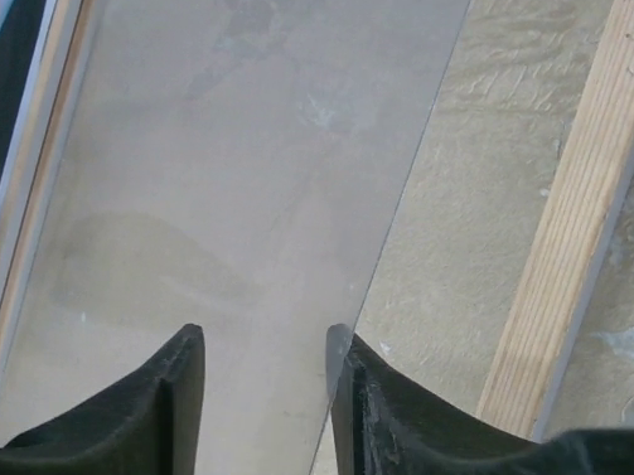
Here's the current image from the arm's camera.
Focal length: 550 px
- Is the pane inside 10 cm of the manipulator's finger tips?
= no
